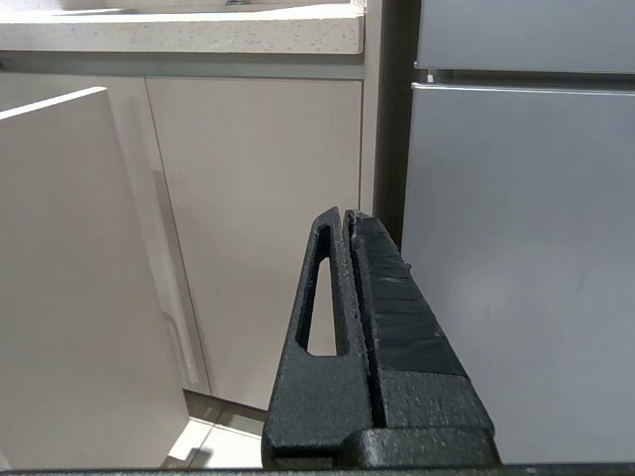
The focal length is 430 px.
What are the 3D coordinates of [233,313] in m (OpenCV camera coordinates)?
(-0.151, 0.134, 0.761)

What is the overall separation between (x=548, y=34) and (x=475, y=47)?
0.06 meters

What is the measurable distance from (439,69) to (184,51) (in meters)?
0.32

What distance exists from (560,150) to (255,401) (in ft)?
2.34

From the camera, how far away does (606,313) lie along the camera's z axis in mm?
466

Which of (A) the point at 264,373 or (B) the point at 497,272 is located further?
(A) the point at 264,373

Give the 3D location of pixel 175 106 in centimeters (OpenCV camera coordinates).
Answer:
(-20.1, -18.6, 59.7)

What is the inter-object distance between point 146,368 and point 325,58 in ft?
1.84

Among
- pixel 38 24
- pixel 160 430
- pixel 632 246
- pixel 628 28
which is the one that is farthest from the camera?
pixel 160 430

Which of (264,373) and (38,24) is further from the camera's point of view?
(264,373)

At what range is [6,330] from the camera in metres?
0.45

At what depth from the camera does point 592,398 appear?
520 millimetres

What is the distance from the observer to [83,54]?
0.60 metres

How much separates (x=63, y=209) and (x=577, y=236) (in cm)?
57.2

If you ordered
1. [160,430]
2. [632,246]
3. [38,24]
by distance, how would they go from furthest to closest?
[160,430], [38,24], [632,246]

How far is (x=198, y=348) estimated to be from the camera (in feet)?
2.77

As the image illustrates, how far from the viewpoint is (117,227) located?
23.18 inches

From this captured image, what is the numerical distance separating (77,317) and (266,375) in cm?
37.6

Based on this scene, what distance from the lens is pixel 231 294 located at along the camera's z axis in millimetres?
740

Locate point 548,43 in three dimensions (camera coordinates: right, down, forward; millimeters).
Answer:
(197, -167, 363)

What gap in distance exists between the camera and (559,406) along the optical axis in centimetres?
53.9

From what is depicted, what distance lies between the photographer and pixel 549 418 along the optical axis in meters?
0.55

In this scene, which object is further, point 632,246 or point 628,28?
point 632,246
